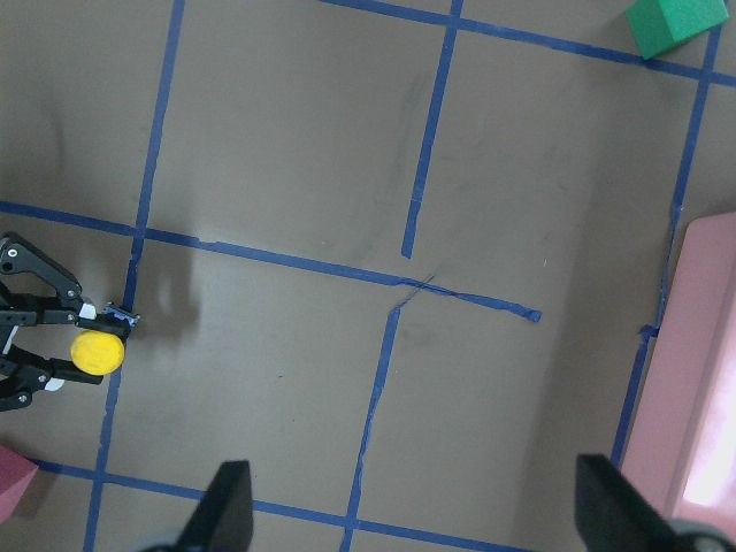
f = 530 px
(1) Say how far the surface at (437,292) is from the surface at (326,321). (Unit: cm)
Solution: 11 centimeters
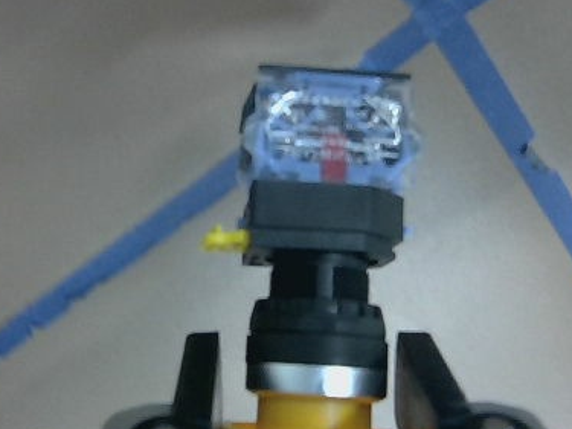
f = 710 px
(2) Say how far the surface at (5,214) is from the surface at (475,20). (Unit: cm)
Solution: 14 centimeters
